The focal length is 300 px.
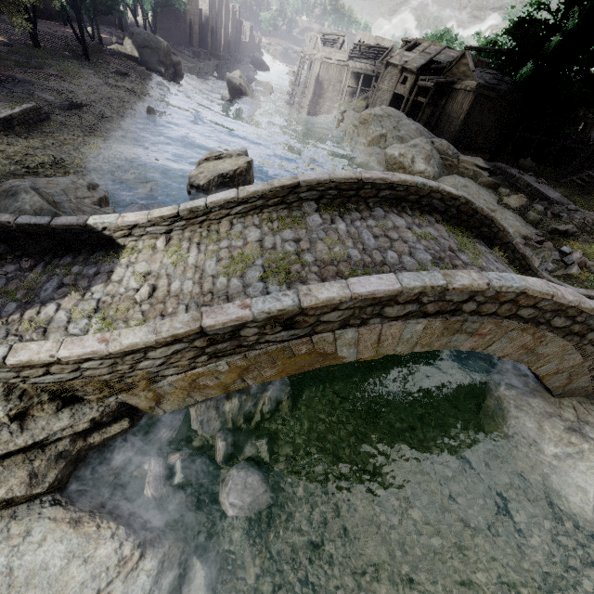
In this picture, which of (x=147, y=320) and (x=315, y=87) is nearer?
(x=147, y=320)

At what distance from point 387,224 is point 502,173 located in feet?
74.4

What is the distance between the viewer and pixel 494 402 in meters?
8.45

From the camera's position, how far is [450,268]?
19.5ft

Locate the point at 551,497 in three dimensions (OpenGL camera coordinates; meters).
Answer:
(6.24, -4.90, -7.27)

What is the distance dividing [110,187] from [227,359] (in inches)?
465

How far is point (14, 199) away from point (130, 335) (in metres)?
6.22

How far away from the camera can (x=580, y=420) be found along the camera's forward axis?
7.68m

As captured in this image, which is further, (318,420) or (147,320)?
(318,420)

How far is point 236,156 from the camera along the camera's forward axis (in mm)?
14812

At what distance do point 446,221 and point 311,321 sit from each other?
578 cm

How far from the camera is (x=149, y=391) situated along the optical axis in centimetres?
519

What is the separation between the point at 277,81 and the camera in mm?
69000

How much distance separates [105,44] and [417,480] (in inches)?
1983

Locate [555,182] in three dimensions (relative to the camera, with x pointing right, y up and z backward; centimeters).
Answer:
(2089, 926, -2400)

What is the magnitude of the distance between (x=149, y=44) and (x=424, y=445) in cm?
4452

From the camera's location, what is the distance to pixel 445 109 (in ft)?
110

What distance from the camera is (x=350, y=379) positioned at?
884cm

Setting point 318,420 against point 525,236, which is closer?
point 318,420

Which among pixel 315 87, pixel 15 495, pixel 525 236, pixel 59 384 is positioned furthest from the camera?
pixel 315 87

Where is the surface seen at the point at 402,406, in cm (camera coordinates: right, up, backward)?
(301, -312, -849)

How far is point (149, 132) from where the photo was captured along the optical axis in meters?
18.9

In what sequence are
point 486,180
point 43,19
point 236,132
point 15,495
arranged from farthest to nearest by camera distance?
point 43,19 → point 236,132 → point 486,180 → point 15,495
